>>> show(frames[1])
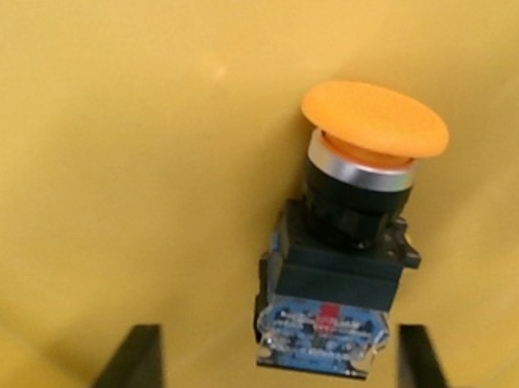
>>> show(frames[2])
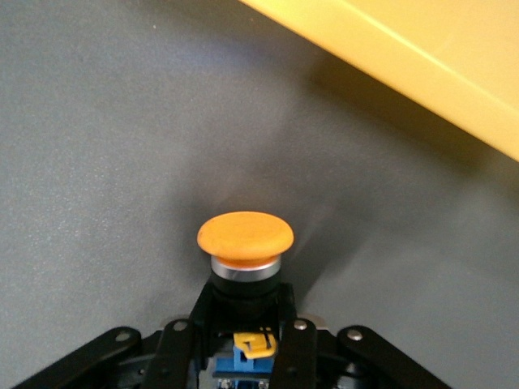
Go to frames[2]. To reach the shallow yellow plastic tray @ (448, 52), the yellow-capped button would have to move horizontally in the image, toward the right.
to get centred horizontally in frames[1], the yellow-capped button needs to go left.
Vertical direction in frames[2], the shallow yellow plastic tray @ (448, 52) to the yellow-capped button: down.
